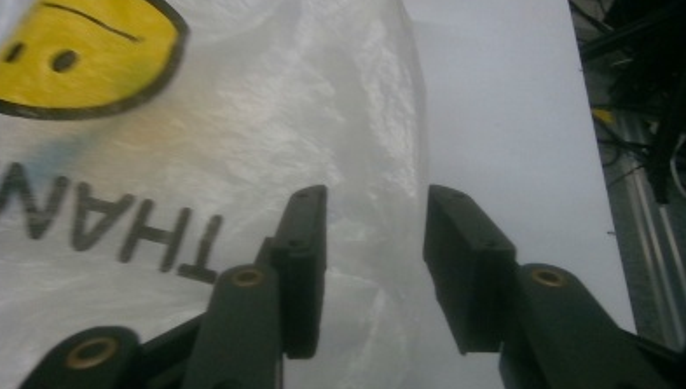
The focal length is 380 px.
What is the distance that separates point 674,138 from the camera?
1.024 meters

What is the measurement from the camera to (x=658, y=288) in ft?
3.056

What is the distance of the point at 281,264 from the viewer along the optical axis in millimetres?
74

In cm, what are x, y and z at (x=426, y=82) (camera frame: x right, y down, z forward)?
(5.3, -7.1, 24.0)

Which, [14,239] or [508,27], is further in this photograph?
[508,27]

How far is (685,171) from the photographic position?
112.5 centimetres

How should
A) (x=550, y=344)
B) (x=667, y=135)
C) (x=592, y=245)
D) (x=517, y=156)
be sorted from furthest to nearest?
(x=667, y=135), (x=517, y=156), (x=592, y=245), (x=550, y=344)

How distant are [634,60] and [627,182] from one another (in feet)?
1.232

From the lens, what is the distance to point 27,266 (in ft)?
0.528

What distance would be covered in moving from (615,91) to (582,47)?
0.628ft

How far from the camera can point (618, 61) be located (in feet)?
4.060

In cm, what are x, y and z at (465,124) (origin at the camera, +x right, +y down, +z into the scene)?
(7.2, -4.1, 22.2)

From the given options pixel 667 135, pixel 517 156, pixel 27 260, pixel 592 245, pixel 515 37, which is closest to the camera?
pixel 27 260

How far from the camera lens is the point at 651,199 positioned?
105.5cm

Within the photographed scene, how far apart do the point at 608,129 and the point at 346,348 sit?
1.297 m

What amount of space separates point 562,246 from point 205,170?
0.580 ft

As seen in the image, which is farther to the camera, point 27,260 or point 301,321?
point 27,260

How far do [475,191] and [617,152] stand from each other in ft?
3.824

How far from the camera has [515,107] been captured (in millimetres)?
232

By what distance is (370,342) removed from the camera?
0.149 metres

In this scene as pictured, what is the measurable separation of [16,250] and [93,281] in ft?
0.122

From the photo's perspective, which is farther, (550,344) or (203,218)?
(203,218)

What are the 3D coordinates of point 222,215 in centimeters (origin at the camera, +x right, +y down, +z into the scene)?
(-5.5, 1.0, 17.5)
